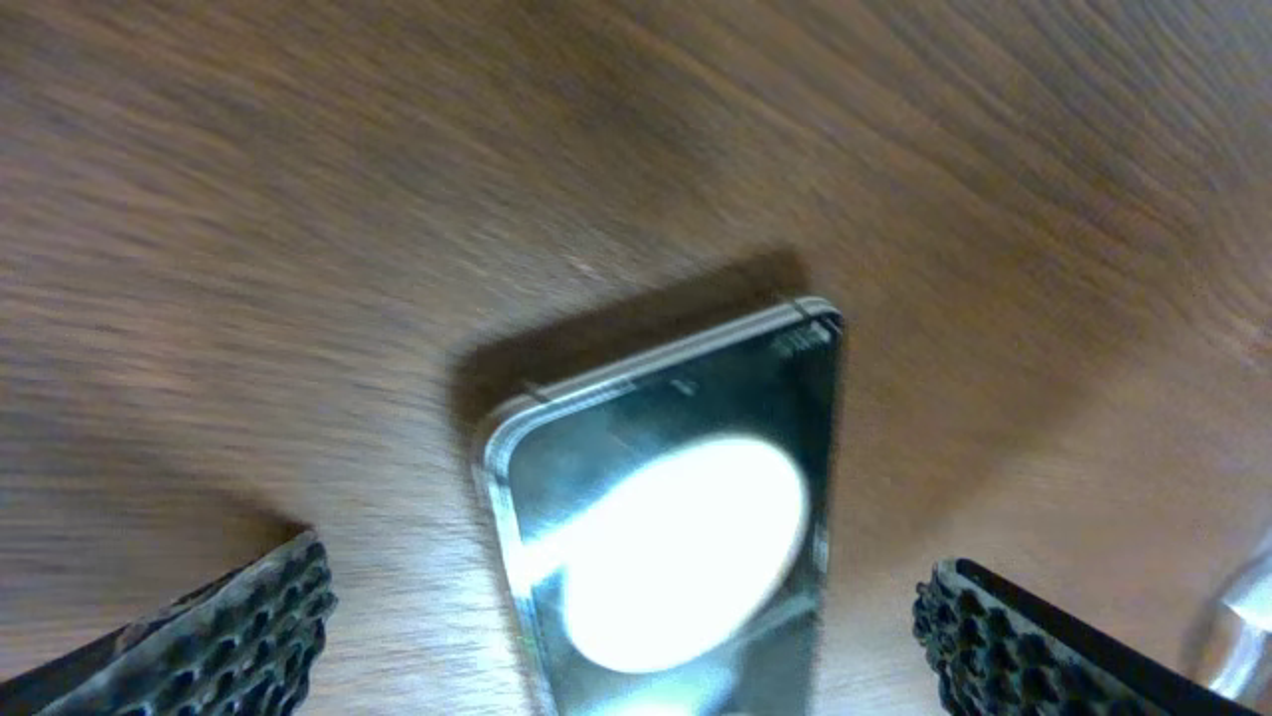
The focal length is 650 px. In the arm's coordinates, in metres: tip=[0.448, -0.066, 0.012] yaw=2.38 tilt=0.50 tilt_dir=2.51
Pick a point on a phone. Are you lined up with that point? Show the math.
Phone: at (650, 464)
Where the gripper would land: (574, 510)
Gap right in the image ≈ 0.015 m
Gap up in the image ≈ 0.005 m
Image right, in the arm's axes = (cos(yaw), sin(yaw)) = (cos(2.38), sin(2.38)) = (-0.724, 0.690)
Image up, in the arm's axes = (-sin(yaw), cos(yaw)) = (-0.690, -0.724)
Move = gap right · image right + gap up · image up = 0.015 · (-0.724, 0.690) + 0.005 · (-0.690, -0.724) = (-0.014, 0.007) m
New position = tip + move = (0.448, -0.066) + (-0.014, 0.007) = (0.434, -0.059) m
Distance to move = √((-0.014)² + 0.007²) = 0.016 m
Lined up (within 0.02 m)? 0.016 < 0.02, so yes
